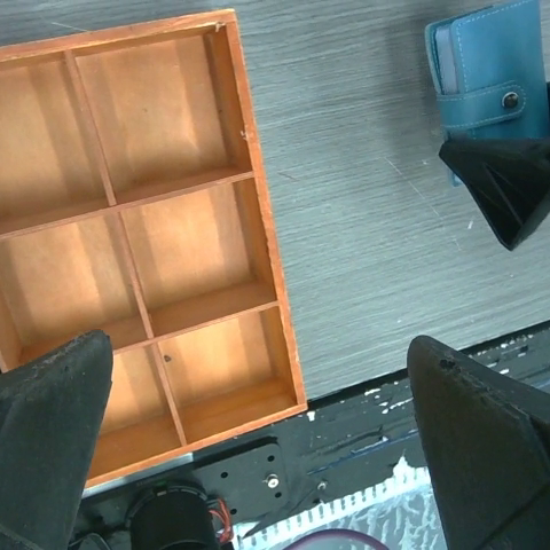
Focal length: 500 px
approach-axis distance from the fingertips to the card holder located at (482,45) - 19.9 centimeters
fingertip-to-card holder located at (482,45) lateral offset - 12.7 centimeters to the right
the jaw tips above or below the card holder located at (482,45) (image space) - below
